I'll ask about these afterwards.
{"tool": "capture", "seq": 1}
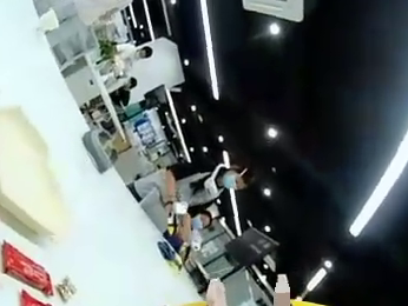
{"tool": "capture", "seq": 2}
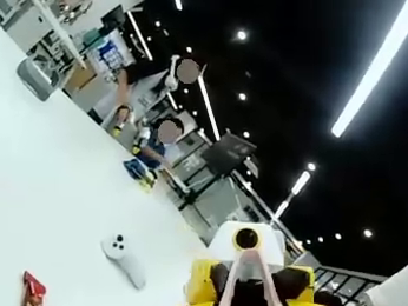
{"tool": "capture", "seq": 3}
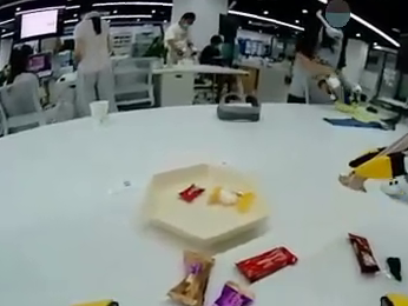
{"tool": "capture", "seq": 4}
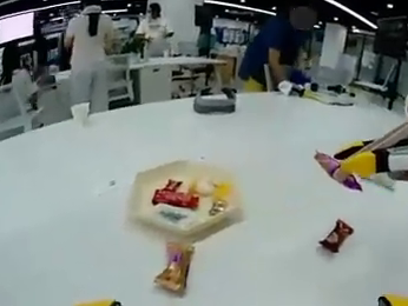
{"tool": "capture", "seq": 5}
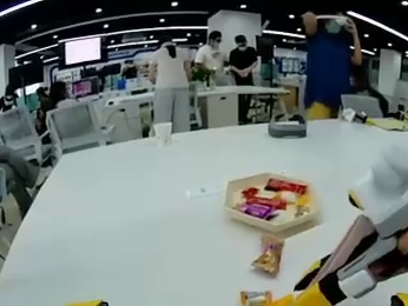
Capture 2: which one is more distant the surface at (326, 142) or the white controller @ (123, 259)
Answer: the surface at (326, 142)
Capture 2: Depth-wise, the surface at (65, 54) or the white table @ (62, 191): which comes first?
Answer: the white table @ (62, 191)
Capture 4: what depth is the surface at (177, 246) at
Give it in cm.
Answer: around 34 centimeters
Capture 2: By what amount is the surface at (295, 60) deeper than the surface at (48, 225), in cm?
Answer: around 273 centimeters
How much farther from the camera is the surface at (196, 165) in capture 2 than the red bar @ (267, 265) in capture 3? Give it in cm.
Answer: 576 centimeters
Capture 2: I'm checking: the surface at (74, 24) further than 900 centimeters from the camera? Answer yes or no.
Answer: no
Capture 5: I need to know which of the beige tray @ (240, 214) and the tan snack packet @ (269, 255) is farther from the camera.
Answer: the beige tray
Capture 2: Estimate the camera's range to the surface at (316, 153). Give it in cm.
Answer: around 391 centimeters
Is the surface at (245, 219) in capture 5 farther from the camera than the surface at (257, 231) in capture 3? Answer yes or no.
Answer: yes
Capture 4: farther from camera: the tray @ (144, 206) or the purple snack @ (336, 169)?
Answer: the tray
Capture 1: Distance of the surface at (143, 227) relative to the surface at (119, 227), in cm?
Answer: around 46 centimeters
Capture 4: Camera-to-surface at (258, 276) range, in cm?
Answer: around 30 centimeters
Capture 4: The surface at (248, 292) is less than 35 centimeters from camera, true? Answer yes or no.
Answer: yes
